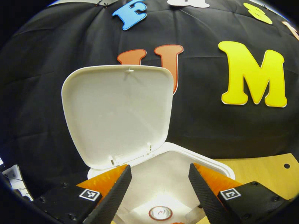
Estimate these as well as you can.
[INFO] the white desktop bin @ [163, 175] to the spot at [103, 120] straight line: 20 centimetres
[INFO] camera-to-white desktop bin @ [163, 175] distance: 24 centimetres
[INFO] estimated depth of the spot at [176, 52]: 41 centimetres
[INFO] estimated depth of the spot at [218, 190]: 6 centimetres
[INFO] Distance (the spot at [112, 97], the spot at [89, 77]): 4 centimetres
